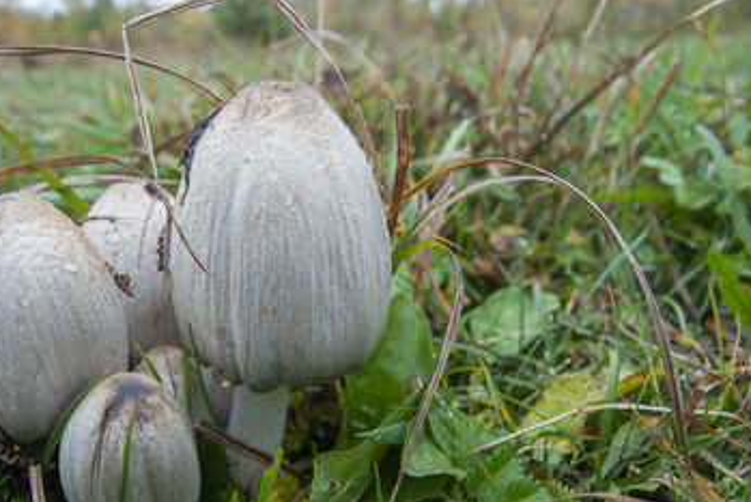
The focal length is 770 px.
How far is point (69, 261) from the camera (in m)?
0.172
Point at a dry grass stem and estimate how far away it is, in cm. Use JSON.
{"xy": [80, 52], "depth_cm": 18.9}
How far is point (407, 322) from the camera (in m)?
0.196
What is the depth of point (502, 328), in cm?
24.5
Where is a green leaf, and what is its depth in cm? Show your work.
Location: (388, 369)
Opposite edges: (341, 444), (420, 309)
Size in pixels = √((420 − 341)² + (444 − 309)²) = 156 px
Actual size ≈ 4.0 cm
Distance from the camera = focal length × actual size ÷ size in pixels = 770 × 4.0 ÷ 156 = 19.7 cm
